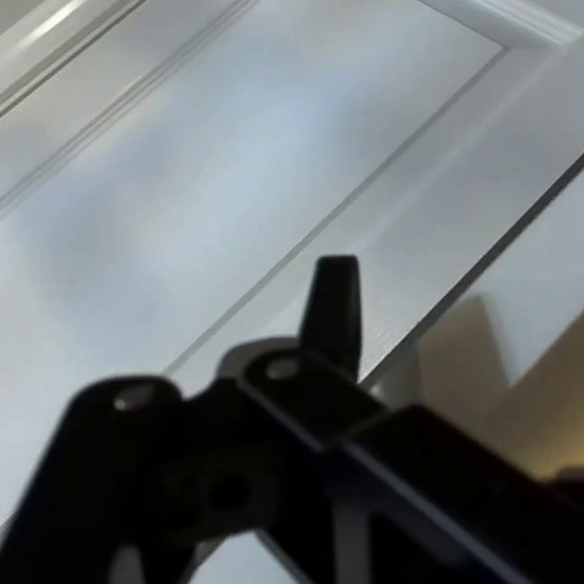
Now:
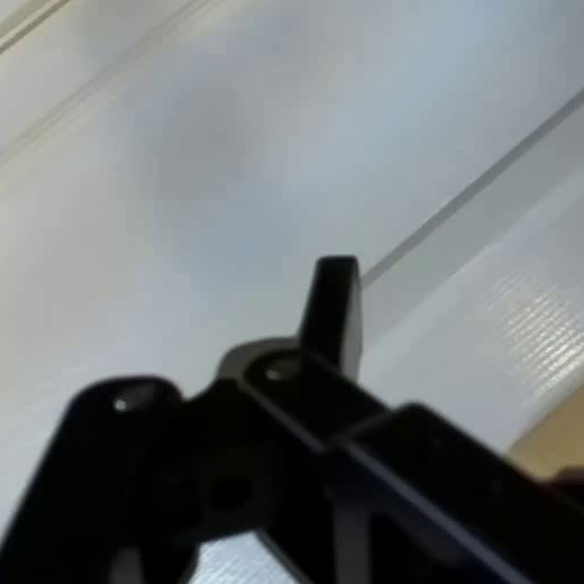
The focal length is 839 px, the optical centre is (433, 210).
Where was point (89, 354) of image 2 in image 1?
[9, 406]
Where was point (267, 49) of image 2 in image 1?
[135, 172]
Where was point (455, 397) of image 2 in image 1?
hidden
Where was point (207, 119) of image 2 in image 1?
[91, 227]
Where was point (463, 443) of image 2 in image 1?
on the gripper
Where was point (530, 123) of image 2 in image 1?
[320, 215]
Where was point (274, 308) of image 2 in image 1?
[146, 358]
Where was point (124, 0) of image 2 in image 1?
[19, 138]
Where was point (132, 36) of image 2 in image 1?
[27, 166]
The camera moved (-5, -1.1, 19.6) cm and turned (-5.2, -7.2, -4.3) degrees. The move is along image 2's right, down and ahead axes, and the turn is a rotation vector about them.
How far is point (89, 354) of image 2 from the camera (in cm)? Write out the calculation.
Same point in image 1: (9, 406)
Lens distortion: small
With the camera's turn undone = (9, 406) rotated by (5.2, 7.2, 4.3) degrees = (130, 293)
Parallax in y = 293 - 354 = -61 px
Pixels from centre = 293 - 210 = 83 px
Depth = (focal length · move down - pixels from centre · move ahead) / parallax = (839 · (-1.1) - 83 · 19.6) / (-61) = (-922.9 - 1626.8) / (-61) = -2549.7 / (-61) = 41.8 cm
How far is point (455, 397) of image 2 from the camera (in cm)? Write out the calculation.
Same point in image 1: hidden, so can't triangulate
Depth by eye ≈ 34.6 cm
